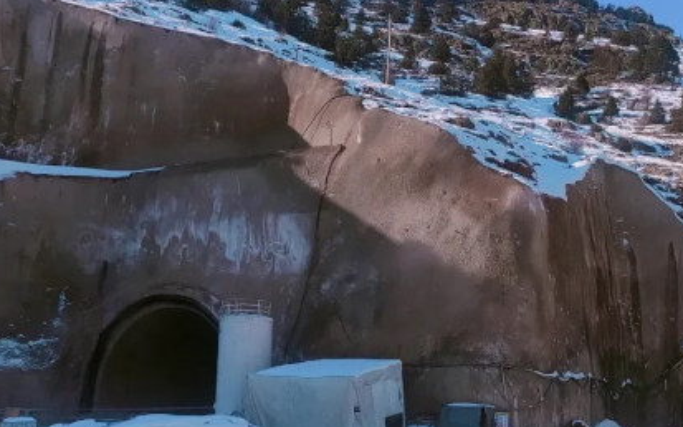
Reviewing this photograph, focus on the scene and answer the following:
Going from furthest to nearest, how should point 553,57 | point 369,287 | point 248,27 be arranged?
point 553,57 > point 248,27 > point 369,287

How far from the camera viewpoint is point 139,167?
30.1 metres

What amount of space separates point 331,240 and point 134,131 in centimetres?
787

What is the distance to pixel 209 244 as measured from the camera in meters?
27.9

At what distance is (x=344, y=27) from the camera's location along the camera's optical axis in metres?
69.1

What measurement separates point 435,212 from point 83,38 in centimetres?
1279

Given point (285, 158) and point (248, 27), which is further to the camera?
point (248, 27)

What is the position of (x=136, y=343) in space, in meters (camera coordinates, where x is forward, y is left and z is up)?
(28.85, 5.99, -3.81)

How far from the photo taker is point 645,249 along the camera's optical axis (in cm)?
2999

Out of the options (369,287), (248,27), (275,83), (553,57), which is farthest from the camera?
(553,57)

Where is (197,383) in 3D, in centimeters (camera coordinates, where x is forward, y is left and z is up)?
(3223, 472, -557)

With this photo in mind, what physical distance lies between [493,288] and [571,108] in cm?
3419

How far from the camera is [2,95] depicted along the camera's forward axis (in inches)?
1200

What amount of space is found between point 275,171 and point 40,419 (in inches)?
363

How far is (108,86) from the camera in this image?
1207 inches

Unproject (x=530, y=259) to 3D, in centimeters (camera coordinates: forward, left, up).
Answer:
(2461, -477, -115)

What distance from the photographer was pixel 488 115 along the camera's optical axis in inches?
1893

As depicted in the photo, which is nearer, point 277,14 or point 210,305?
point 210,305

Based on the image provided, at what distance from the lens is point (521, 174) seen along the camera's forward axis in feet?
86.3

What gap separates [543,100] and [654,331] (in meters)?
33.6

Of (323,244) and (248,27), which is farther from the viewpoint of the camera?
(248,27)

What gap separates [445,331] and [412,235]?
2748mm

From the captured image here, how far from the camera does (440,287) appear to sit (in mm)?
24597
